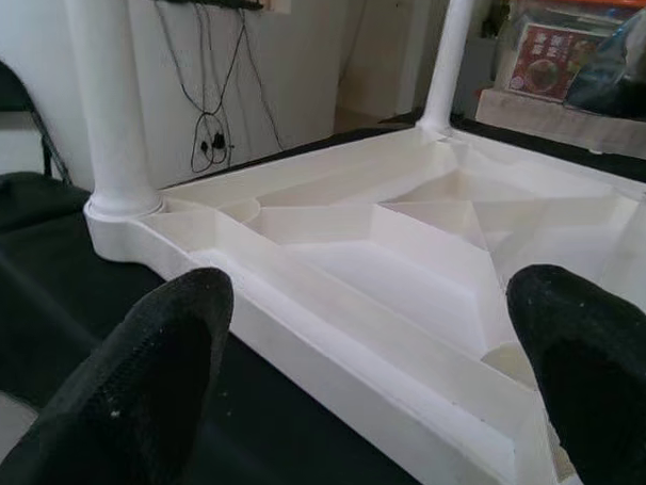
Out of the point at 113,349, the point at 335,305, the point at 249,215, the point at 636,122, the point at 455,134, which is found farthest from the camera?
the point at 636,122

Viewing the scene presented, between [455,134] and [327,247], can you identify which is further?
[455,134]

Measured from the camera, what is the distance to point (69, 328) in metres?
0.232

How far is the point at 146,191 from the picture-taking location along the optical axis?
29.6 cm

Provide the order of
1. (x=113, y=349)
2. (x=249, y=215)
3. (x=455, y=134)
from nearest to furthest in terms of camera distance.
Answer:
(x=113, y=349)
(x=249, y=215)
(x=455, y=134)

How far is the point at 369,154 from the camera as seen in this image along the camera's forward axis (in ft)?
1.476

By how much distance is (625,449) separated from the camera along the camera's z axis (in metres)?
0.066

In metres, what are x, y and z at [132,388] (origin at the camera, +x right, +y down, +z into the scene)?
(-0.028, 0.021, 0.063)

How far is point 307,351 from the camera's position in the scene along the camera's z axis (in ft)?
0.660

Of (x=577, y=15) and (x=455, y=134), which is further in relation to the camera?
(x=577, y=15)

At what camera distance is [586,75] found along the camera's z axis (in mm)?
1053

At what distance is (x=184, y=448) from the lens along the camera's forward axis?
0.074 m

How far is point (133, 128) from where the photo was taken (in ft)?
0.939

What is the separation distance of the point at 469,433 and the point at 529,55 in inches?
47.61

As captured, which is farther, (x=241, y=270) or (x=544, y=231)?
(x=544, y=231)

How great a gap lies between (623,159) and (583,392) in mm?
768

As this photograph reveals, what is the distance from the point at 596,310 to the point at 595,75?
1228 mm

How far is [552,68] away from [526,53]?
8.2cm

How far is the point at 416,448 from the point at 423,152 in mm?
384

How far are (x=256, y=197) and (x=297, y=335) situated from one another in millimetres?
160

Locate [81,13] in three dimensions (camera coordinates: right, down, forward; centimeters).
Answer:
(-14.0, -13.3, 24.9)

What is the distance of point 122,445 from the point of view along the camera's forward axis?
0.062 metres

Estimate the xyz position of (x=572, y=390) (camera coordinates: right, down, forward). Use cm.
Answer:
(4.4, 2.6, 7.6)
